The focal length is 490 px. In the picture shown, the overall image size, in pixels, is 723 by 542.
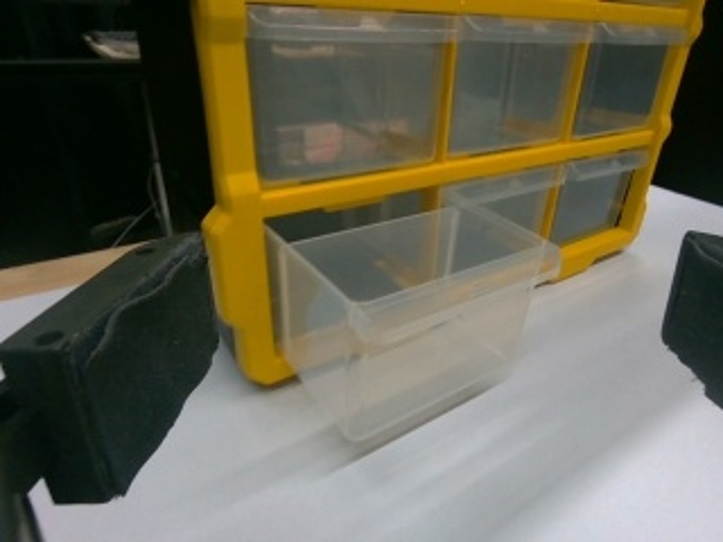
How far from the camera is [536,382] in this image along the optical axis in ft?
1.00

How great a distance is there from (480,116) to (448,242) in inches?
3.32

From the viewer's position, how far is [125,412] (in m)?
0.07

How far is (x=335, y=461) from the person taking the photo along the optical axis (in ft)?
0.82

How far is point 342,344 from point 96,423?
14.8 cm

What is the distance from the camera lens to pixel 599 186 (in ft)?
1.36

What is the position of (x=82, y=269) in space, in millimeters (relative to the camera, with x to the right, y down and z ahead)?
(-253, -1, 471)

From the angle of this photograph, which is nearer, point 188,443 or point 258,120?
point 258,120

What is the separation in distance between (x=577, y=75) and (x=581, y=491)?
0.27m

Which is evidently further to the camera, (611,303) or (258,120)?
(611,303)

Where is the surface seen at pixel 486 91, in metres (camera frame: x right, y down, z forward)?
(0.079, -0.113, 0.302)

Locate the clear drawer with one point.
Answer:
(414, 310)

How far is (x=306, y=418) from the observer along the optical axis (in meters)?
0.28

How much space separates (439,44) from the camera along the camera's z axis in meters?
0.27

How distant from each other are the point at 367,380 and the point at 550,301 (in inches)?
9.21

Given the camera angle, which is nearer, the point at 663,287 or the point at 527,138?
the point at 527,138

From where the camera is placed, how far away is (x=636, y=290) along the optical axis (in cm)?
41.0

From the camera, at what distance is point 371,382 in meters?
0.22
